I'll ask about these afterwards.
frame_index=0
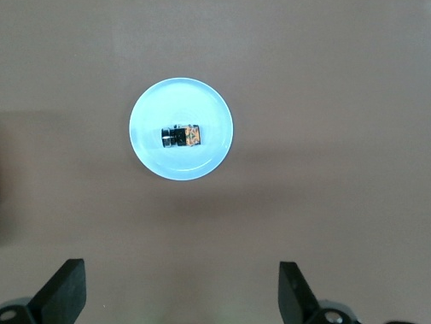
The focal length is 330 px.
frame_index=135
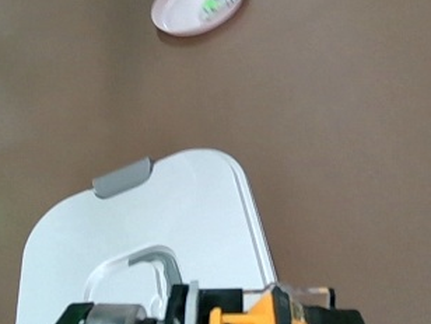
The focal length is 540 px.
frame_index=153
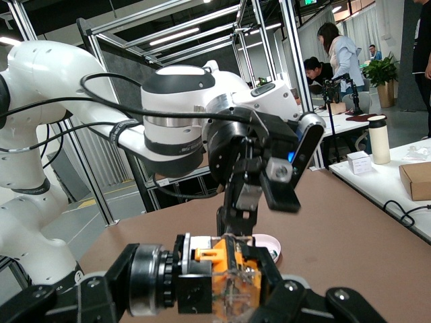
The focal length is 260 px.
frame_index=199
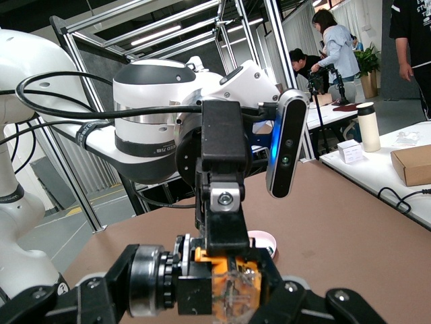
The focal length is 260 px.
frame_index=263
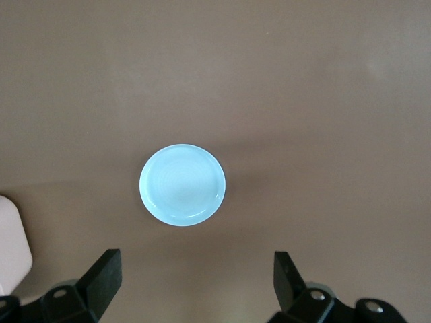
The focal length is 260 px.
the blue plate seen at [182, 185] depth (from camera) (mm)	581
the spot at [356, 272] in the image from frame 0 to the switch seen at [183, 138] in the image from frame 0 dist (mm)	454
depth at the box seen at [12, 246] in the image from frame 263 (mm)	502
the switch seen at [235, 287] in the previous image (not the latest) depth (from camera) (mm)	124
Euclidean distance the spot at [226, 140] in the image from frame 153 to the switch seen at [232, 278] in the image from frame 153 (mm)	227
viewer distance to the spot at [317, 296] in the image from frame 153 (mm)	110
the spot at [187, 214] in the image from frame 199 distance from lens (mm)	1165
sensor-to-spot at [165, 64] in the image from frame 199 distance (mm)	285
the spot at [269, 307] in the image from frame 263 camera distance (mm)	669
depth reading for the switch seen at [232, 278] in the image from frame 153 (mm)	123
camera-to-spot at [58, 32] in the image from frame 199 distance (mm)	1653
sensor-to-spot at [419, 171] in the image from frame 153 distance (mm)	879
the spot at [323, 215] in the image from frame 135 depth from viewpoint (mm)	622
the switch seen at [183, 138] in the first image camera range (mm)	581
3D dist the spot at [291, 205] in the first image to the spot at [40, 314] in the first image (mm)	578
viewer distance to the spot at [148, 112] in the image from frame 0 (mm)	593
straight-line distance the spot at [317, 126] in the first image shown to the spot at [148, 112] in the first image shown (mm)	313
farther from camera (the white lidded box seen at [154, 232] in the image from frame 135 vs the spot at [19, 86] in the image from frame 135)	spot at [19, 86] in the image from frame 135
